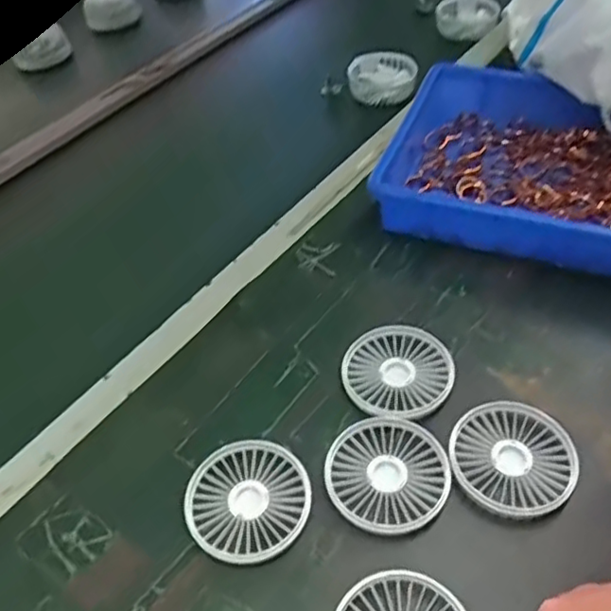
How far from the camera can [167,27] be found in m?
1.154

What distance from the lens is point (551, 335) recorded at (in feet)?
1.854

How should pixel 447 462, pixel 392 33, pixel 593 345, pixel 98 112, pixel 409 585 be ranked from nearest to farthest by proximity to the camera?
pixel 409 585 < pixel 447 462 < pixel 593 345 < pixel 98 112 < pixel 392 33

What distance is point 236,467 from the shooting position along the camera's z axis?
0.489 metres

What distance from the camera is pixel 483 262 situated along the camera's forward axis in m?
0.605

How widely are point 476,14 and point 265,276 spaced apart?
0.600m

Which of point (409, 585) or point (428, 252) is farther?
point (428, 252)

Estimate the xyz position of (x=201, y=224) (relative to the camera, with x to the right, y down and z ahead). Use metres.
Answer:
(-0.159, -0.124, 1.001)

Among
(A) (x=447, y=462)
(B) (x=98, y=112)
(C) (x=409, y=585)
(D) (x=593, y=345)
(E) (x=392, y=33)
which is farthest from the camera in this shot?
(E) (x=392, y=33)

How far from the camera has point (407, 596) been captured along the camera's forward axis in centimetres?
41.6

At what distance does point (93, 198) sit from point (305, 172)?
12.22 inches

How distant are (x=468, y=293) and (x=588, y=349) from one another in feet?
0.363

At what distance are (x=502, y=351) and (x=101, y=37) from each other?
2.964 ft

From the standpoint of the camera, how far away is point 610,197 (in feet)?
2.127

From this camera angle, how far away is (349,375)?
533 mm

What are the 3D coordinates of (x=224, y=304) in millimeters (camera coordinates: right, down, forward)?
(-74, -1, 594)

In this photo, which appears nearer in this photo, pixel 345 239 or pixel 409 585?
pixel 409 585

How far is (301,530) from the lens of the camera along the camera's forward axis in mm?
447

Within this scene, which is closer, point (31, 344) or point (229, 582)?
point (229, 582)

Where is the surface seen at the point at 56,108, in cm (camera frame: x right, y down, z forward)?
(-40.3, -31.9, 105.6)

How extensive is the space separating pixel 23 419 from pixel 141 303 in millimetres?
239

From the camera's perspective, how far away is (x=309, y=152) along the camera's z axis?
3.033 ft

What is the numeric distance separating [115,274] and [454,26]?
2.072 feet
